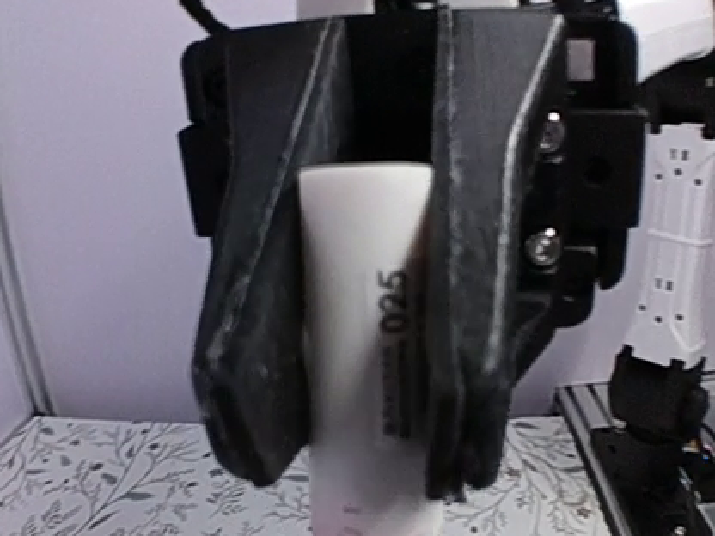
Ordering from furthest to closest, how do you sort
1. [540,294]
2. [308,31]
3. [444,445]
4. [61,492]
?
[61,492]
[540,294]
[308,31]
[444,445]

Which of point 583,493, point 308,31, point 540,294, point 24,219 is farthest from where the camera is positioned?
point 24,219

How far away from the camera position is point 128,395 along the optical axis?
0.771 metres

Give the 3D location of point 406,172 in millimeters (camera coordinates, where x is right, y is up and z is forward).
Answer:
(5, 10, 59)

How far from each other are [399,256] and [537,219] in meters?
0.064

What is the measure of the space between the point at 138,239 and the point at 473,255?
70.8 cm

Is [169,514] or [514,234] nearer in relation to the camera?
[514,234]

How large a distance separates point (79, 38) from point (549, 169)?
703 mm

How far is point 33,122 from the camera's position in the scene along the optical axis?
673 millimetres

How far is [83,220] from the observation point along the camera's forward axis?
704mm

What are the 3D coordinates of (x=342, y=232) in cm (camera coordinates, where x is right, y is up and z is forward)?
(-0.1, 0.4, 5.9)

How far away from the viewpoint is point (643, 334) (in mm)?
442

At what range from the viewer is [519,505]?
503 mm

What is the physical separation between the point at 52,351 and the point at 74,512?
1.025 ft

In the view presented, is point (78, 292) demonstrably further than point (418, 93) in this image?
Yes

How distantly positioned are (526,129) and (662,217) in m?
0.413

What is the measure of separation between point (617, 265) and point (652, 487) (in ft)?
1.531

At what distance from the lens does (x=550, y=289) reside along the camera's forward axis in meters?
0.117

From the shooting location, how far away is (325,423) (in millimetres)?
63

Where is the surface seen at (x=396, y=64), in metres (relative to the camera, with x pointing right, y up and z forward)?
(0.007, 0.036, 0.099)

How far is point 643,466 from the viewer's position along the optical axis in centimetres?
47.8

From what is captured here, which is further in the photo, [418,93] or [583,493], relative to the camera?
[583,493]

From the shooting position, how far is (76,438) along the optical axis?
0.667 meters
